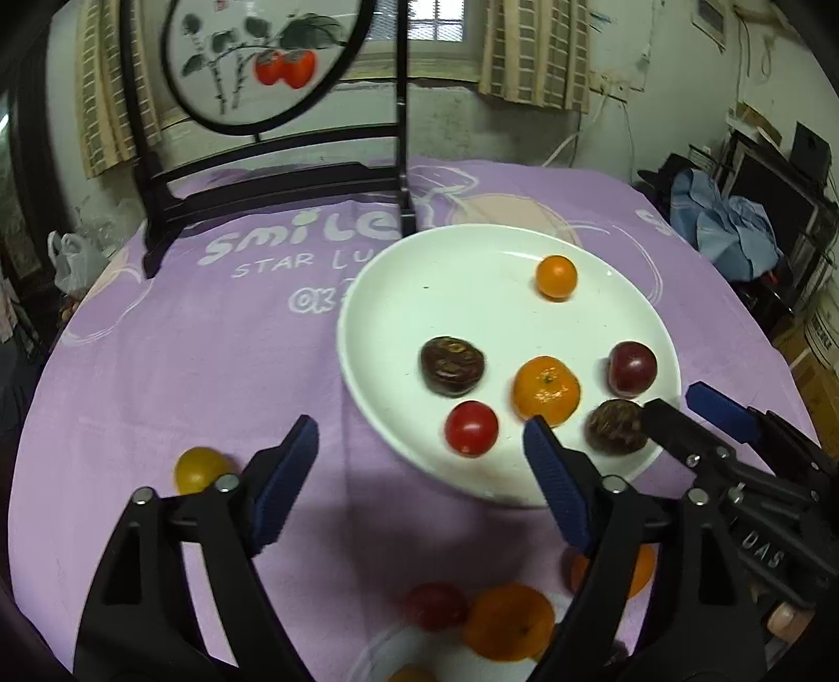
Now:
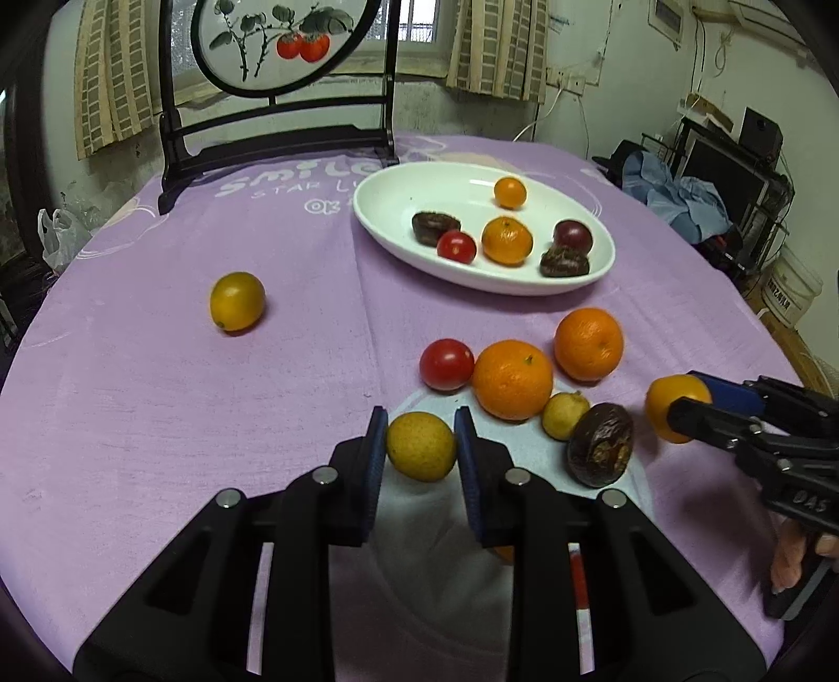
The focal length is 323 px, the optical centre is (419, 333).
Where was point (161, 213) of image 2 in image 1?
[147, 277]
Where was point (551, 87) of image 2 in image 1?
[595, 93]
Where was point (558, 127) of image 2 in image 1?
[602, 137]
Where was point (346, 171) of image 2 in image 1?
[349, 230]
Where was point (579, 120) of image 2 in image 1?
[624, 130]
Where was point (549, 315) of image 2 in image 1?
hidden
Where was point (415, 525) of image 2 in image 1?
out of view
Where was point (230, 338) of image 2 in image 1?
hidden
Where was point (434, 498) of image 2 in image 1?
out of view
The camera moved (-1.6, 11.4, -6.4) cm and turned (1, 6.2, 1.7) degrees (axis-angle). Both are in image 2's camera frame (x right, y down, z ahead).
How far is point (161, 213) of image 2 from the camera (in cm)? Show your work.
Match in image 1: (147, 277)
Lens distortion: too large to triangulate
Estimated depth ≈ 32.3 cm
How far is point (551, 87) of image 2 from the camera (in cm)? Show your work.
Match in image 1: (595, 93)
Lens distortion: too large to triangulate
Estimated depth ≈ 87.3 cm
